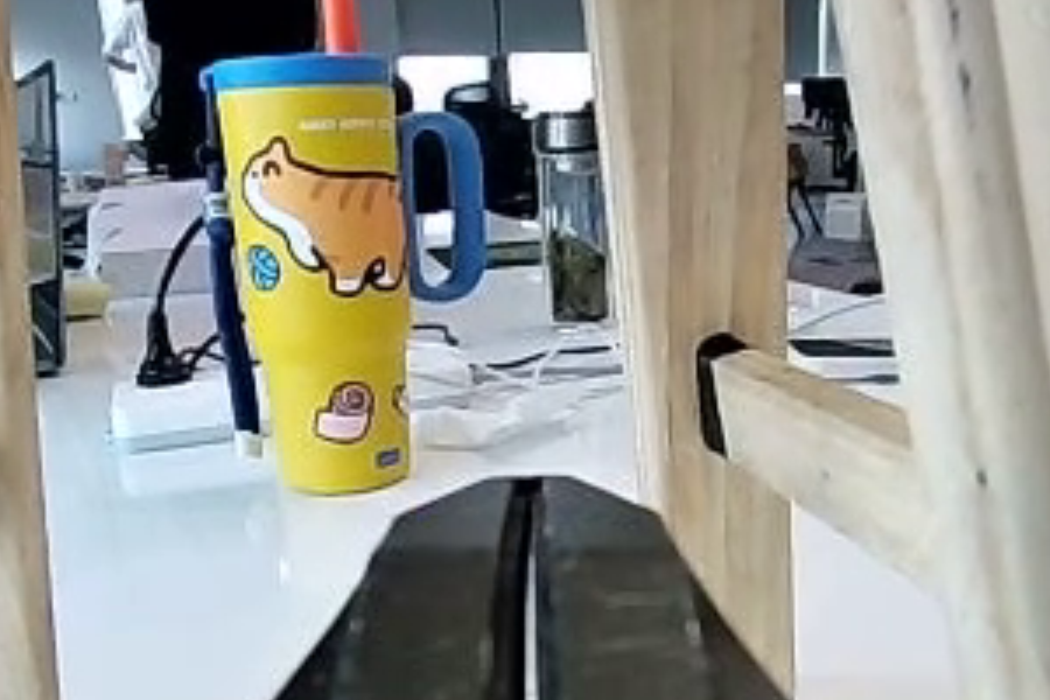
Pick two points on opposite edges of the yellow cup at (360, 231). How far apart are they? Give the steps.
Actual span ≈ 20.2 cm
Opposite edges: (331, 57), (402, 475)
Apparent span = √((402 − 331)² + (475 − 57)²) = 424 px
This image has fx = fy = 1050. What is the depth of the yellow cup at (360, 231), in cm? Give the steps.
Depth = focal length × actual span / apparent span = 1050 × 20.2 / 424 = 50.0 cm
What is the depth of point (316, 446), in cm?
52.4
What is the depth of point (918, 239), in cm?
10.2
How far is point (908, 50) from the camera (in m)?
0.098
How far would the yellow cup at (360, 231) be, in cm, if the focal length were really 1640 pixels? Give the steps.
Depth = focal length × actual span / apparent span = 1640 × 20.2 / 424 = 78.1 cm
